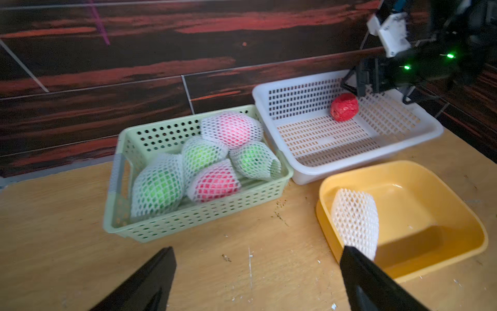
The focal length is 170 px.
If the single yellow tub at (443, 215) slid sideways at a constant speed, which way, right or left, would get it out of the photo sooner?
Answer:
right
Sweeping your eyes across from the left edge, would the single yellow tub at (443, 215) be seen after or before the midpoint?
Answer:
after
